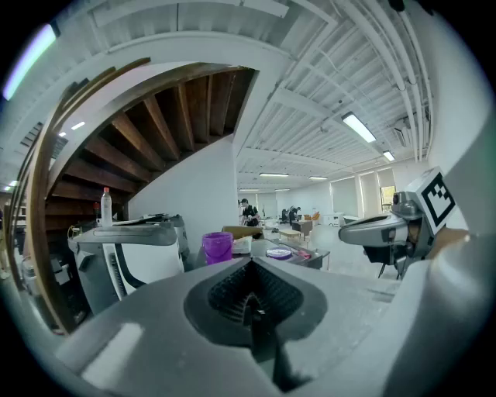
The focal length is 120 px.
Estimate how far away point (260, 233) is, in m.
1.522
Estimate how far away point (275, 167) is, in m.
3.986
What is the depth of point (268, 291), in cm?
7.8
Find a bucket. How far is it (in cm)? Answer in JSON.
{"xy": [217, 246], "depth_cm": 52.9}
